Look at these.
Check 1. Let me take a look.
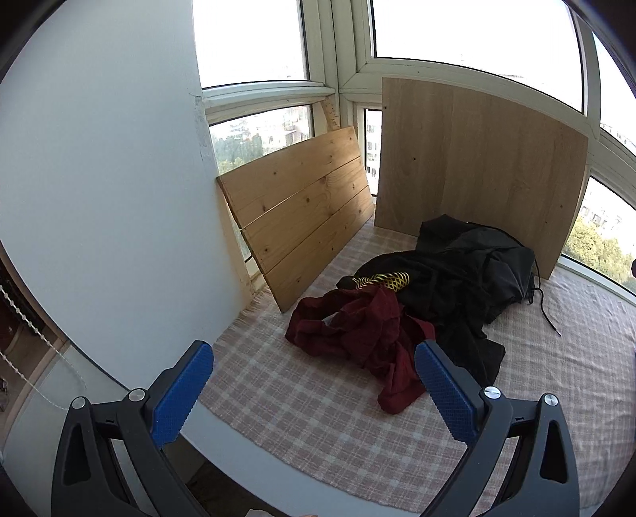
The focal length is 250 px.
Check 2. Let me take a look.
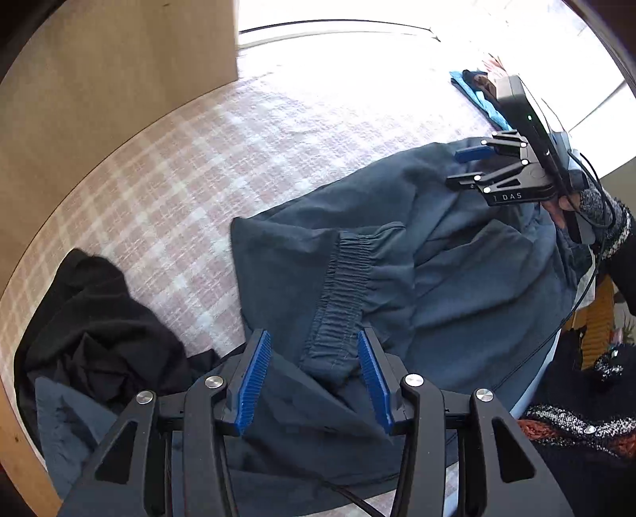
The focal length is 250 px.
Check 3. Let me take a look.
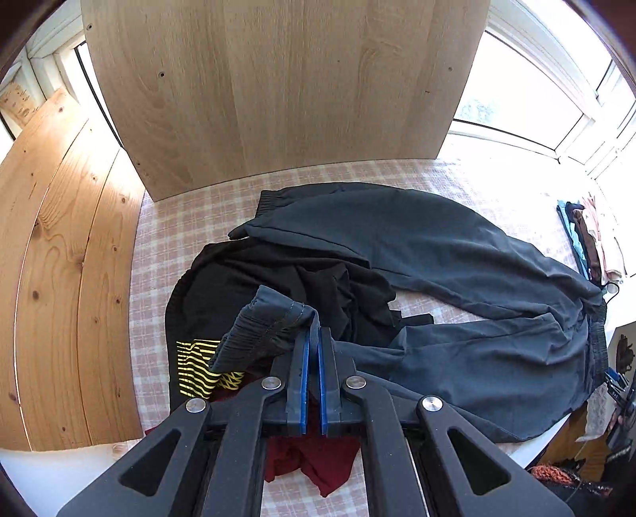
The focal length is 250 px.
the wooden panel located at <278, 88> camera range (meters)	0.246
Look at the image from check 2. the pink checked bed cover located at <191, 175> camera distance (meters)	0.207
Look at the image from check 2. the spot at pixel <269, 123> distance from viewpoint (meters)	0.241
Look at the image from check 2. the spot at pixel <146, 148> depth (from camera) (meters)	0.205
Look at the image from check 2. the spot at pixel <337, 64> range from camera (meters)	0.308
